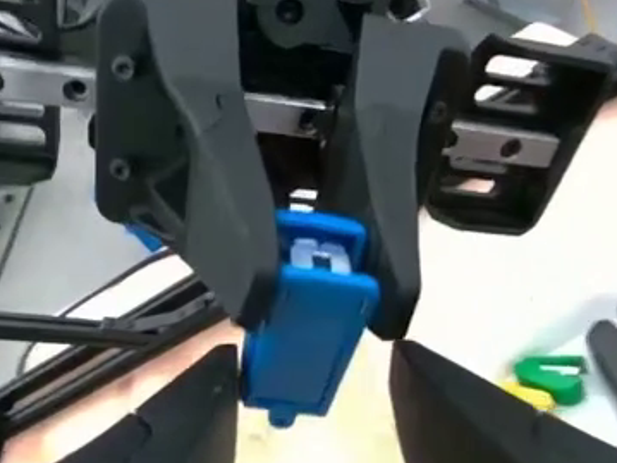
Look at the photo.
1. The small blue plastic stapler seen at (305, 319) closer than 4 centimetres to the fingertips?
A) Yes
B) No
A)
